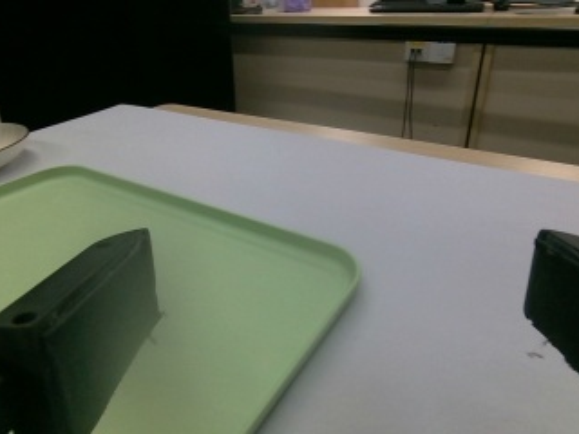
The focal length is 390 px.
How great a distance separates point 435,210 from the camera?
343mm

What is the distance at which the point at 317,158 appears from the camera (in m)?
0.457

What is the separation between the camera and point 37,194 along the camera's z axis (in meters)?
0.401

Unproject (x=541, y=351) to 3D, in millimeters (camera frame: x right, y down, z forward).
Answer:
(135, 72, 204)

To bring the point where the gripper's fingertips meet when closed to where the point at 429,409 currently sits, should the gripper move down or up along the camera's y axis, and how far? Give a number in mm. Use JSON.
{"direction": "down", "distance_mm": 84}

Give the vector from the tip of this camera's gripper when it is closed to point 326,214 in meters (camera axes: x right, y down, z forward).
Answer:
(0.019, -0.009, 0.233)

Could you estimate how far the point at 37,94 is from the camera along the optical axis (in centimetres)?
91.2

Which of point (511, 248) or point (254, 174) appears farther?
point (254, 174)

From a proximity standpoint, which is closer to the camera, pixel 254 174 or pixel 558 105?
pixel 254 174

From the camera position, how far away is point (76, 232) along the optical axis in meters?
0.333

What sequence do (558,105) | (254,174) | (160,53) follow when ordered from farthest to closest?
(558,105) > (160,53) > (254,174)

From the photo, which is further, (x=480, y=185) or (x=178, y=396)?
(x=480, y=185)

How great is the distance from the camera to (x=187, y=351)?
0.220m

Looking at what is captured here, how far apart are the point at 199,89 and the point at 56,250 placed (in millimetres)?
1146

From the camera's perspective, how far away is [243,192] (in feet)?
1.276

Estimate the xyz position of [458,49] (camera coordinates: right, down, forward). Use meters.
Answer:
(0.605, -0.599, 1.376)

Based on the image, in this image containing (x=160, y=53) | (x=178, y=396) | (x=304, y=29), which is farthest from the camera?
(x=304, y=29)

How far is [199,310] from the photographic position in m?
0.247

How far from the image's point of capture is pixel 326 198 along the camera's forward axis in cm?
37.2

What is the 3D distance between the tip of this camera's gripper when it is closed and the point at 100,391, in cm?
6.7

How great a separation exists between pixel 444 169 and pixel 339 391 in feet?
0.977

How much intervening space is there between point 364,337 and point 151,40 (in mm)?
1163

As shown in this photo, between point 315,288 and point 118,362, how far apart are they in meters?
0.188

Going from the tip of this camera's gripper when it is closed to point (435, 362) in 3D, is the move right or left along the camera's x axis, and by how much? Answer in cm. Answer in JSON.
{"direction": "right", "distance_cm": 6.4}

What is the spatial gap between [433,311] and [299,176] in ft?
0.724

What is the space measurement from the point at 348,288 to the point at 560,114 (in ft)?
4.753

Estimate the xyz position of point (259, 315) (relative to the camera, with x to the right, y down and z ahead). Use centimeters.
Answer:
(-1.8, 6.0, 24.1)
